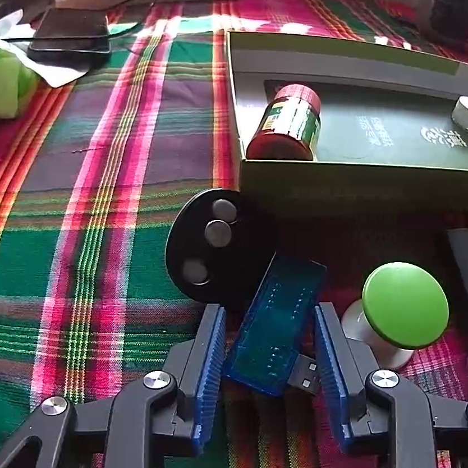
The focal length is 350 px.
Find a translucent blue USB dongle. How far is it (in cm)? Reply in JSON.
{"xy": [276, 326], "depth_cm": 11.1}
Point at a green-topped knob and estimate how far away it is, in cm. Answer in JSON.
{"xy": [405, 304], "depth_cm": 10.8}
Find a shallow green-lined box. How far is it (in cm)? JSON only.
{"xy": [408, 180], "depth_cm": 14.7}
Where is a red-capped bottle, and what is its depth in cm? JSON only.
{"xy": [287, 121], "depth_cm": 15.5}
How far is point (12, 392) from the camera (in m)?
0.097
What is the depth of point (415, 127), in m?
0.227
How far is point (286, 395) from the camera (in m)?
0.114
